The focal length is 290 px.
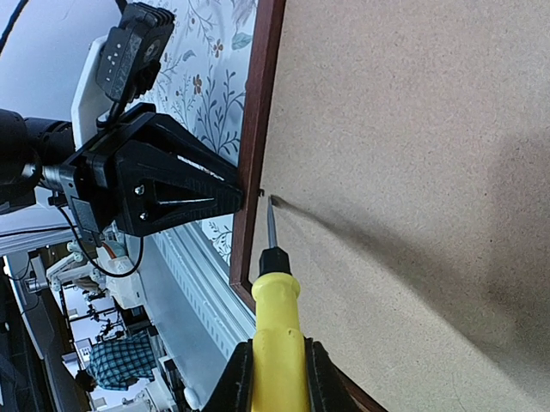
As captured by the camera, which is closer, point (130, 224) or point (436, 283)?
point (436, 283)

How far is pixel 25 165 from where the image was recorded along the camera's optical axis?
0.492ft

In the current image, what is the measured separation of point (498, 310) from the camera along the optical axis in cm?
7.9

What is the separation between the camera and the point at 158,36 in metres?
0.130

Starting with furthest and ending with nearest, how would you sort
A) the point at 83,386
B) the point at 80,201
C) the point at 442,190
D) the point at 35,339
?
the point at 83,386, the point at 35,339, the point at 80,201, the point at 442,190

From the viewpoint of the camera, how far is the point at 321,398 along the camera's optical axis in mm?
61

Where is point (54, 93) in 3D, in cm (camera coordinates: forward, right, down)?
(44.3, -44.6, -22.4)

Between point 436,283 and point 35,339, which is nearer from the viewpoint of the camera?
point 436,283

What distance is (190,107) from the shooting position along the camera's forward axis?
10.06 inches

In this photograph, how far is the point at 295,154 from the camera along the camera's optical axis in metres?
0.149

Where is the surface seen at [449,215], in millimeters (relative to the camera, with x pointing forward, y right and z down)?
(92, 62, 4)

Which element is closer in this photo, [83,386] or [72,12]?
[72,12]

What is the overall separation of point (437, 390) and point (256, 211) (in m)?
0.145

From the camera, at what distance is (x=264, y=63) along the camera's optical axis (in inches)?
5.70

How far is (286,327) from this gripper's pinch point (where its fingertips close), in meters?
0.014

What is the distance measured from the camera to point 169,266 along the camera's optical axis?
0.404 metres

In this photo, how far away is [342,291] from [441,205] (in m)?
0.069

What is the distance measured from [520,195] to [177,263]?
37.2 centimetres

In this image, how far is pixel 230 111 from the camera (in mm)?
203

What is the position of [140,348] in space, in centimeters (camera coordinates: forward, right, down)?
(220.0, -120.7, 128.4)

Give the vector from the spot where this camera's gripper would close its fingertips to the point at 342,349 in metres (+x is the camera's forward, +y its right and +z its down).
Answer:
(0.055, 0.036, 0.029)

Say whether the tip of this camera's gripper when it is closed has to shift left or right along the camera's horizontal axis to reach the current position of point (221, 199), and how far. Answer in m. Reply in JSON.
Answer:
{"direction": "left", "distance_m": 0.035}

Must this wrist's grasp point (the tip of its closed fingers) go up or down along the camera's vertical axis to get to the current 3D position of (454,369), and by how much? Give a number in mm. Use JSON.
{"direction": "down", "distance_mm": 18}

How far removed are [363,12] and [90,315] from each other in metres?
4.325

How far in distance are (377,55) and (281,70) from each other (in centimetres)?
5.9

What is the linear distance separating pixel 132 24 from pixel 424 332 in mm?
194

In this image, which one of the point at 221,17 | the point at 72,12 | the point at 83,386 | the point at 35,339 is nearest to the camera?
the point at 221,17
